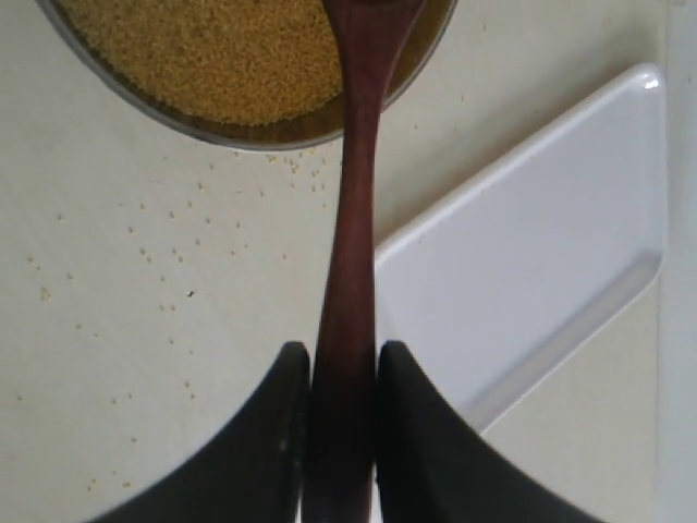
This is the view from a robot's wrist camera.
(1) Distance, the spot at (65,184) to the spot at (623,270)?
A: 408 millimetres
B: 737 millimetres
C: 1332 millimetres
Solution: A
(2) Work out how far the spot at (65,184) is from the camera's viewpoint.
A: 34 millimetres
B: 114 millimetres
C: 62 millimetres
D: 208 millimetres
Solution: D
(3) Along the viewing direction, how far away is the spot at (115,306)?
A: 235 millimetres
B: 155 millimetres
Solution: A
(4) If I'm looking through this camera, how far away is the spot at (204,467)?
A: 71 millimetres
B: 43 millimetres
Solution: A
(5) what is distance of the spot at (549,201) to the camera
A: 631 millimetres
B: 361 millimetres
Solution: B
